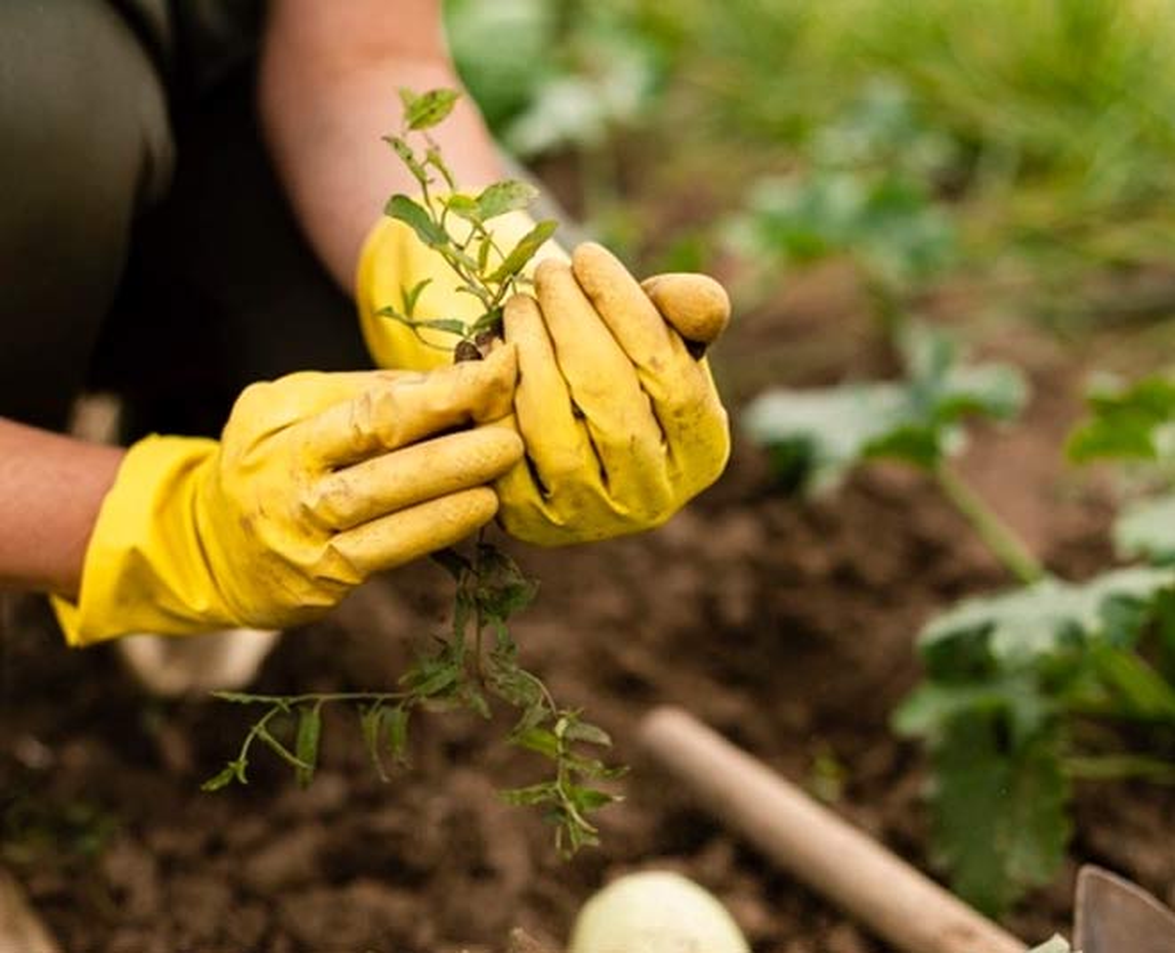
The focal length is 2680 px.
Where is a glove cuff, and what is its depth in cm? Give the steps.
Location: (148, 551)
Edges: (123, 635), (180, 437)
Size in pixels = √((180 - 123)² + (635 - 437)²) = 206 px
True size ≈ 9.8 cm
Distance from the camera = focal length · true size / size in pixels = 2680 · 9.8 / 206 = 127.5 cm
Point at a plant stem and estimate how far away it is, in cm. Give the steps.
Location: (988, 526)
Edges: (937, 465), (1038, 581)
Size in pixels = √((1038 - 937)² + (581 - 465)²) = 154 px
True size ≈ 9.6 cm
Distance from the camera = focal length · true size / size in pixels = 2680 · 9.6 / 154 = 167.1 cm
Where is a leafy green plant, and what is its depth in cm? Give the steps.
Location: (476, 570)
Edges: (454, 95), (502, 795)
Size in pixels = √((502 - 454)² + (795 - 95)²) = 702 px
True size ≈ 31.9 cm
Distance from the camera = focal length · true size / size in pixels = 2680 · 31.9 / 702 = 121.8 cm
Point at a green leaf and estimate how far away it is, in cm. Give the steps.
Location: (882, 415)
Edges: (761, 444), (1021, 376)
Size in pixels = √((1021 - 761)² + (444 - 376)²) = 269 px
True size ≈ 17.1 cm
Distance from the camera = focal length · true size / size in pixels = 2680 · 17.1 / 269 = 170.4 cm
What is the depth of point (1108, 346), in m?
2.06
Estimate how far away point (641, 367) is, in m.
1.19
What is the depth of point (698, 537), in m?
1.85
